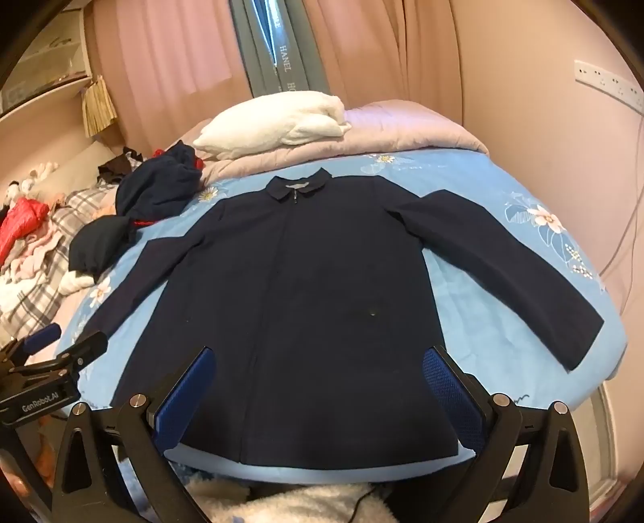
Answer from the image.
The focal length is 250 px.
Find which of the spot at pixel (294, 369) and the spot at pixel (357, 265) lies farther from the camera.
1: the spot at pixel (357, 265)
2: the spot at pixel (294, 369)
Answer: 1
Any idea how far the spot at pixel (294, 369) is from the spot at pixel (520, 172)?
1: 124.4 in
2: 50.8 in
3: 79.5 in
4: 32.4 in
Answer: 2
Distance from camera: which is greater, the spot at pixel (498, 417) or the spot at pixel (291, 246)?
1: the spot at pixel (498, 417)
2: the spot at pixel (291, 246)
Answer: 2
